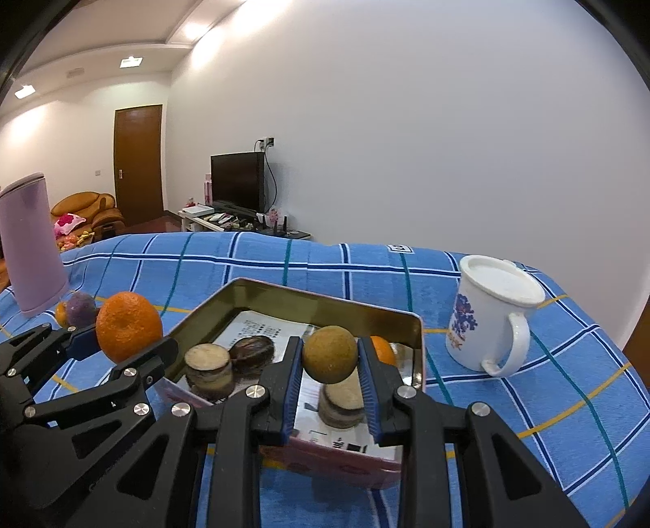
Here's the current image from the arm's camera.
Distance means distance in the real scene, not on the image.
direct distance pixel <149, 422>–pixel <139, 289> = 300 millimeters
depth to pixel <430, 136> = 957 millimeters
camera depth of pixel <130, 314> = 109 millimeters
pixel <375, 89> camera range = 1019 millimeters
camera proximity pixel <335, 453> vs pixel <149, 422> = pixel <149, 422>
